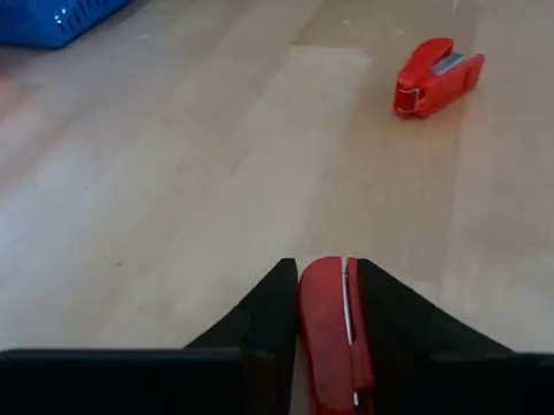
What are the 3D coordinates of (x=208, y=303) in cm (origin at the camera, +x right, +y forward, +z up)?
(-1.9, 10.3, -2.7)

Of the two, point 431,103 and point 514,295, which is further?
point 431,103

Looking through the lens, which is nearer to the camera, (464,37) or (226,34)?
(464,37)

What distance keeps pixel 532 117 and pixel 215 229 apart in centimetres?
11.4

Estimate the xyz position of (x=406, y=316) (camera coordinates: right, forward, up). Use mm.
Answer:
(25, 69, -21)

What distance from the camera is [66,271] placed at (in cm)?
12.0

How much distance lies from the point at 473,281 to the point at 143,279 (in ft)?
0.302

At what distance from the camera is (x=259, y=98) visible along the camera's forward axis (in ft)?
0.523

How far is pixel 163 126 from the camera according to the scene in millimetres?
159

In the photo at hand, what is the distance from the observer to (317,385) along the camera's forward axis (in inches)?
2.98

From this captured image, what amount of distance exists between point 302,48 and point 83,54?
130mm

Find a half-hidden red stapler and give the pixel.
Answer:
(329, 333)

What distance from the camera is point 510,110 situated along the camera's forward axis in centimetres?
12.8

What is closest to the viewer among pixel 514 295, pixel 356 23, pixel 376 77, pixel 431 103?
pixel 514 295

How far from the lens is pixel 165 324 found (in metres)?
0.102

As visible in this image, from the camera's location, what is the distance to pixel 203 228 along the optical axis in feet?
0.394

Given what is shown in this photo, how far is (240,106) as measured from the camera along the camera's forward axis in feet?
0.519

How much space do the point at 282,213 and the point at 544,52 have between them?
125 millimetres
